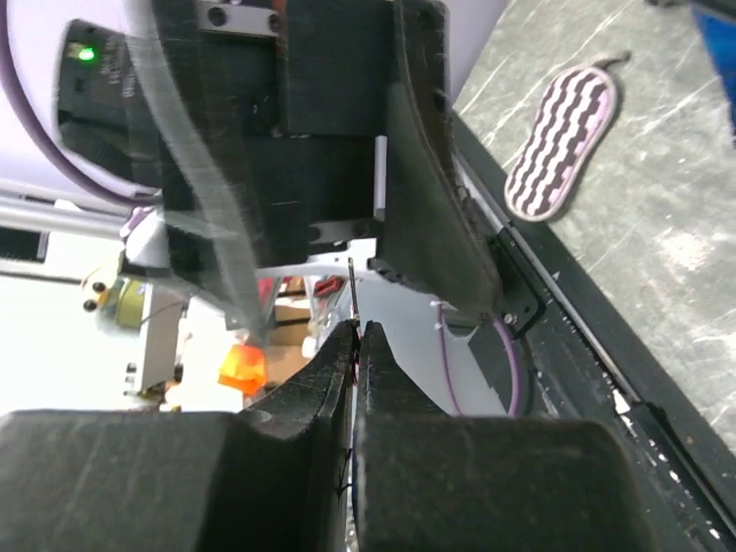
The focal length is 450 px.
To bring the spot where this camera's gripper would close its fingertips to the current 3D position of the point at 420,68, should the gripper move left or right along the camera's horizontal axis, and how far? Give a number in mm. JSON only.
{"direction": "right", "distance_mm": 21}

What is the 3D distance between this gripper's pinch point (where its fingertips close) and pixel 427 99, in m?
0.083

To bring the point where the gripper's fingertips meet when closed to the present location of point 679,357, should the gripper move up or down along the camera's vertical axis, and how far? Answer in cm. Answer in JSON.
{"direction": "down", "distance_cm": 4.3}

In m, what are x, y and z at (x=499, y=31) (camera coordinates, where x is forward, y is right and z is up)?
(0.588, 0.161, 0.317)

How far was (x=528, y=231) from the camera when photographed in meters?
0.492

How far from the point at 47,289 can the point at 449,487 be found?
3.459 m

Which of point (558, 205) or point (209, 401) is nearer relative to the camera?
point (558, 205)

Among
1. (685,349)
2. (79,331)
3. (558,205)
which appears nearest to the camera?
(685,349)

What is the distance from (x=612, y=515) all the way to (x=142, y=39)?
152mm

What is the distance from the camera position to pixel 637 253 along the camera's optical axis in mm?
373

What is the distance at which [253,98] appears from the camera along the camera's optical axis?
162mm

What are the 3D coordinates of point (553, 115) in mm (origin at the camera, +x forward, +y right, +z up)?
(456, 180, 160)

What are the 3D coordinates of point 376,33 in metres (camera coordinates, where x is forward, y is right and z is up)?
(0.167, 0.000, 0.089)

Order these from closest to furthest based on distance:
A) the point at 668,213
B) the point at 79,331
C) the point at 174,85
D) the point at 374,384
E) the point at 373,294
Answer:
the point at 374,384 < the point at 174,85 < the point at 668,213 < the point at 373,294 < the point at 79,331

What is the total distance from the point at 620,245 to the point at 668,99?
0.408ft

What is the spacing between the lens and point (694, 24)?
1.175 feet

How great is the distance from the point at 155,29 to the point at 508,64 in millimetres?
528

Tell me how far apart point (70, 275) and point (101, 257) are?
0.215 m

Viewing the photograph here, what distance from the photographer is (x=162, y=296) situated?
842 millimetres

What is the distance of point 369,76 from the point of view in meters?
0.171

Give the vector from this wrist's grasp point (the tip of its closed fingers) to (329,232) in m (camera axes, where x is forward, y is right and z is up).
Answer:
(0.037, -0.014, 0.035)

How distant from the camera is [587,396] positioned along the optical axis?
39.3 centimetres

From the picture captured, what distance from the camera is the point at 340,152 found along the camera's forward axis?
18.0 cm

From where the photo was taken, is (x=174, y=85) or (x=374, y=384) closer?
(x=374, y=384)

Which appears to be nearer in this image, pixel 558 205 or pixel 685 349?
pixel 685 349

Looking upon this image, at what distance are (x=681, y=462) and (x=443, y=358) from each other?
0.297 m

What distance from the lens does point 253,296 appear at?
0.108 meters
